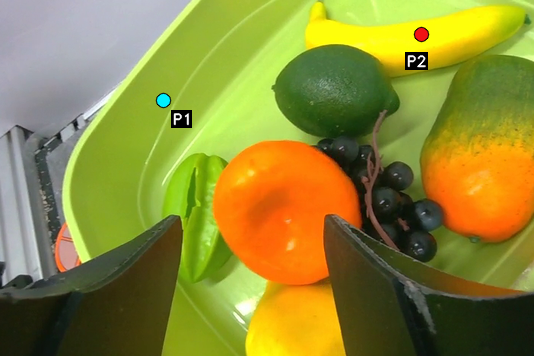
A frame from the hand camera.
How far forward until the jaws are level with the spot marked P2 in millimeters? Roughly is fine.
142
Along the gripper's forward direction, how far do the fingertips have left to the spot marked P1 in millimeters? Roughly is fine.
156
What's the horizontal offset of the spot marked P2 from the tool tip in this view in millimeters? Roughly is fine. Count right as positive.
+116
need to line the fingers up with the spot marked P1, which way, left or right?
left
